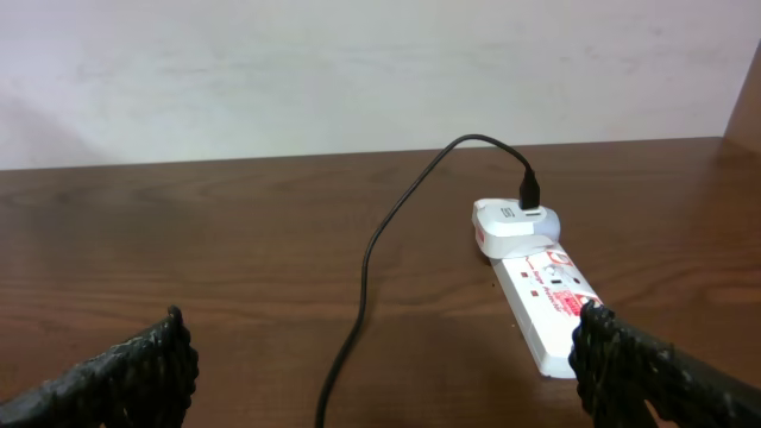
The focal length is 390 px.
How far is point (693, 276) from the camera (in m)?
0.340
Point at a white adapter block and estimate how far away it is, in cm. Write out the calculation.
Pixel: (548, 290)
Edges: (518, 324), (593, 291)
Apparent size = √((593 − 518)² + (324 − 291)²) = 82 px
Actual size ≈ 6.4 cm
Depth = focal length × actual size ÷ apparent size = 390 × 6.4 ÷ 82 = 30.4 cm
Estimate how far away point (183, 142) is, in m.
0.595
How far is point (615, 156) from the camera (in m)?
0.562
